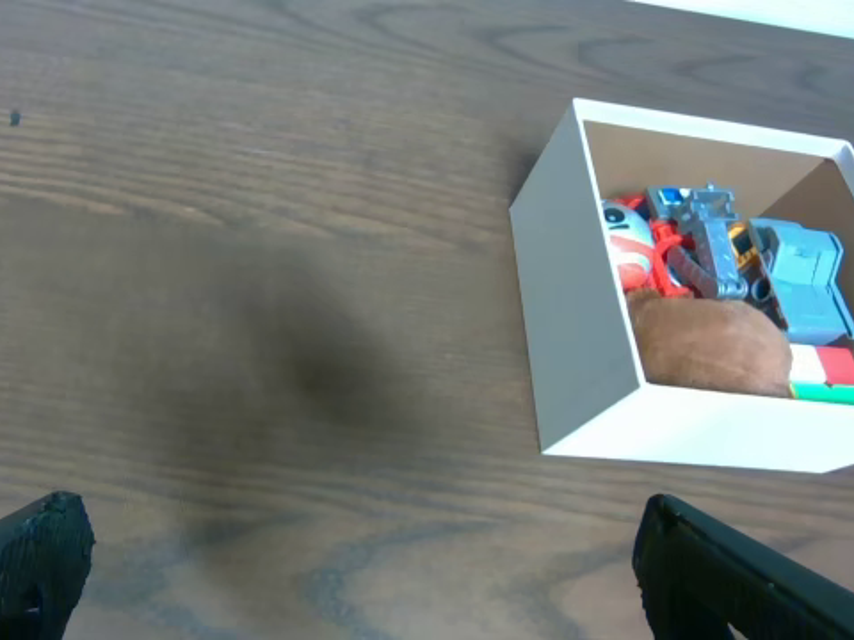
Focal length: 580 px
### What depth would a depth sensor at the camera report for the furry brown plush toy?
approximately 283 millimetres

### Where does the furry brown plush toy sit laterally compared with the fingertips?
right by 177 millimetres

